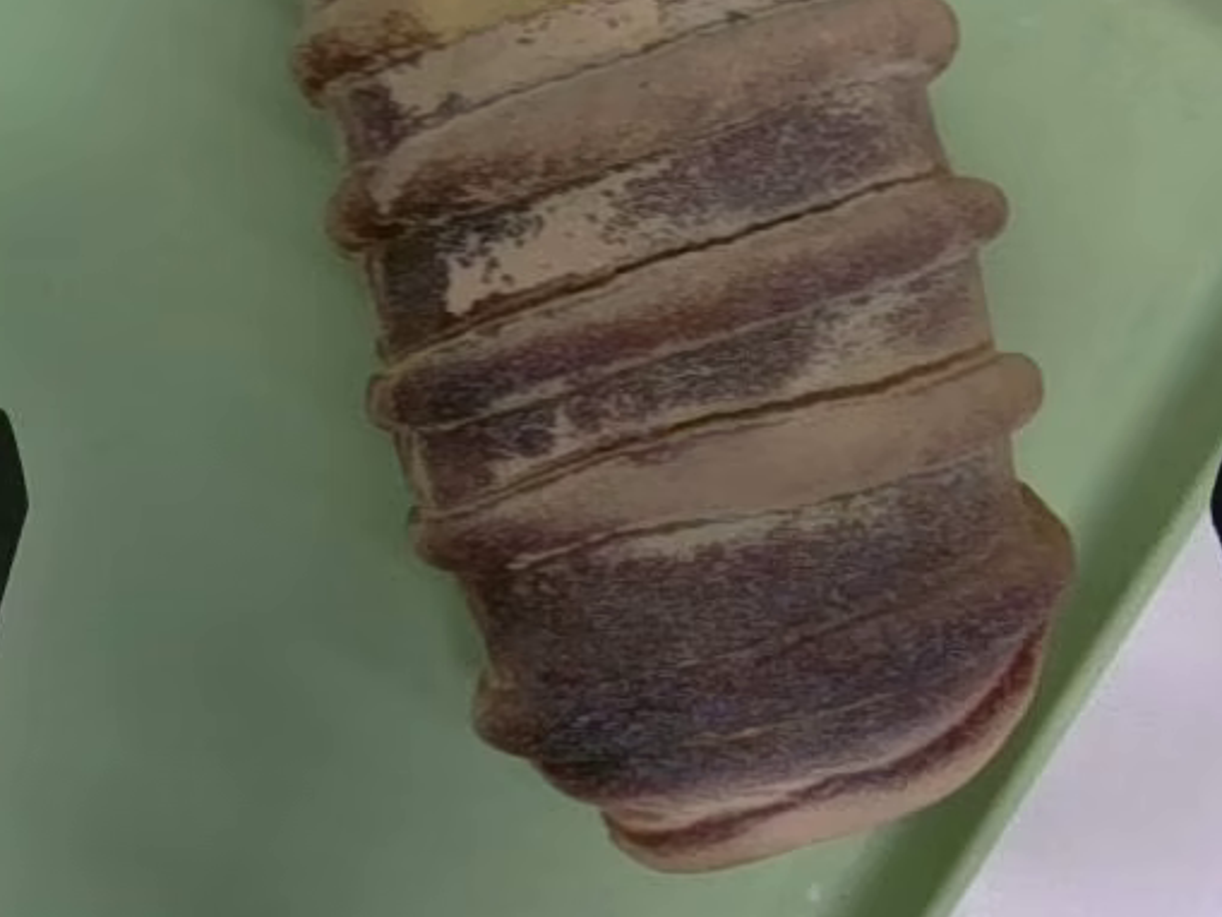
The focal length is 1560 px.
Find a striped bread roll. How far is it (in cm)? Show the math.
Pixel: (707, 399)
Edge pixels: (369, 287), (943, 157)
Span in the image = sqrt((943 - 369)^2 + (287 - 157)^2) = 589 px
Physical span ≈ 6.0 cm
Depth = focal length * physical span / span in the image = 1560 * 6.0 / 589 = 15.9 cm
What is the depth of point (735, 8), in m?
0.148
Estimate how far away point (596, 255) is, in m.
0.150
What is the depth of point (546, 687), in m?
0.164
